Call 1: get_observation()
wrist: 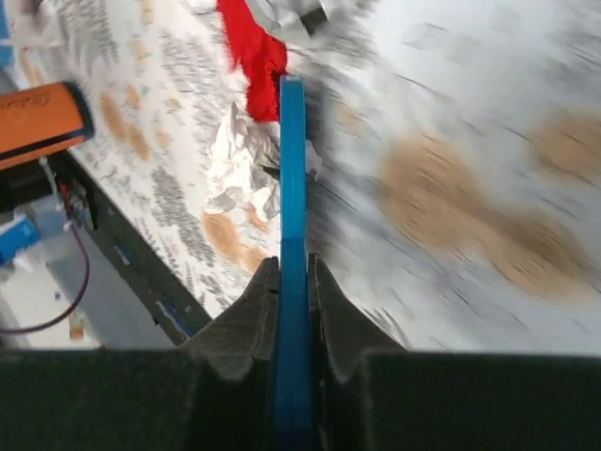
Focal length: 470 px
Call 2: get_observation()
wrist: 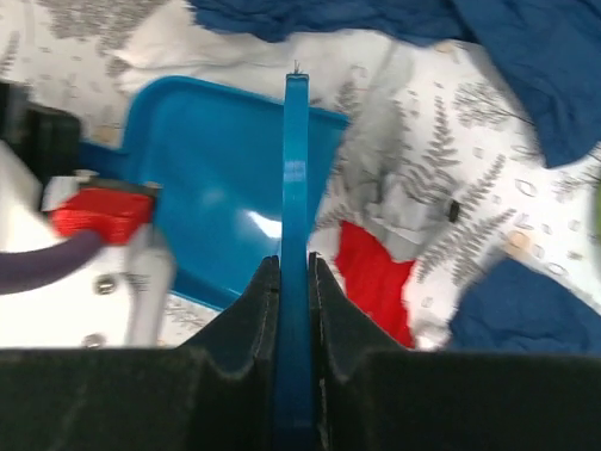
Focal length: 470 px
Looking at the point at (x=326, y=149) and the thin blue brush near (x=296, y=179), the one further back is the point at (x=326, y=149).
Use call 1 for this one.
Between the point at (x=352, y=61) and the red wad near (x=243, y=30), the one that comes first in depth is the point at (x=352, y=61).
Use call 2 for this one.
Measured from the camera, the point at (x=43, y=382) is 3 centimetres away.
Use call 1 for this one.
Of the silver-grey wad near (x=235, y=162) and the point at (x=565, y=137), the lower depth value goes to the point at (x=565, y=137).
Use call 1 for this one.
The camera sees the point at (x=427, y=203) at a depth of 17 centimetres.
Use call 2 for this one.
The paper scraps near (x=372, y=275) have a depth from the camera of 26 centimetres.
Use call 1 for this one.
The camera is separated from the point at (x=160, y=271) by 45 centimetres.
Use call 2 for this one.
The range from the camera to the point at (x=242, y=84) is 25 centimetres.
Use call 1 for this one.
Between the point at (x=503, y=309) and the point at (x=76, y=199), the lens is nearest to the point at (x=503, y=309).
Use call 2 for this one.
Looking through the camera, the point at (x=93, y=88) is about 27 centimetres away.
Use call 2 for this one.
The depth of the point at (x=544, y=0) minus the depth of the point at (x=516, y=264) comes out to -4 centimetres.
